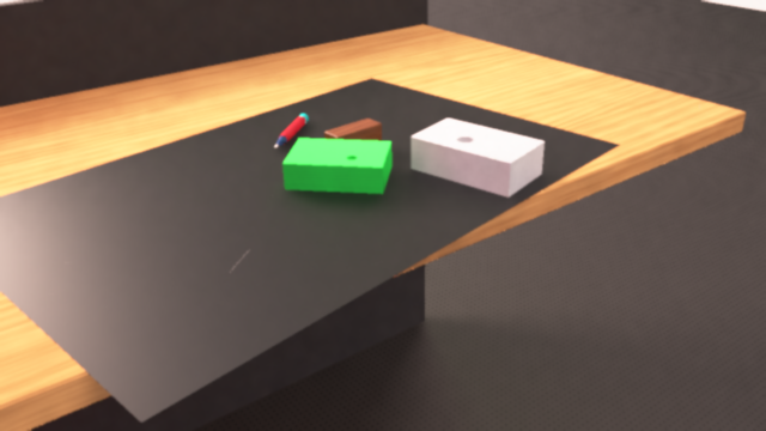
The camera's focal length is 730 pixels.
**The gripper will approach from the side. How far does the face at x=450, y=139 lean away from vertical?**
About 89°.

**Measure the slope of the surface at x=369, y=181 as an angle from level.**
About 90°.

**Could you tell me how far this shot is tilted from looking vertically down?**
About 63°.

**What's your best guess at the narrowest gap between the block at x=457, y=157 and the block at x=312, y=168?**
About 2.2 centimeters.

